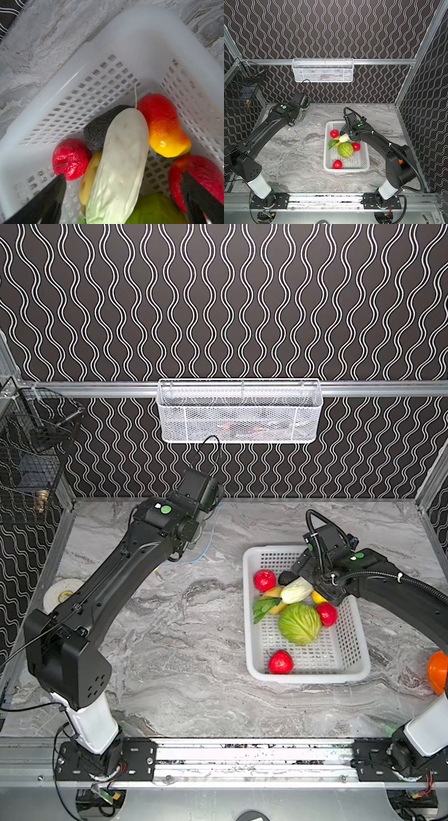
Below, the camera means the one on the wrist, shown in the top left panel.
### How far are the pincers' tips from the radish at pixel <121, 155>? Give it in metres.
0.028

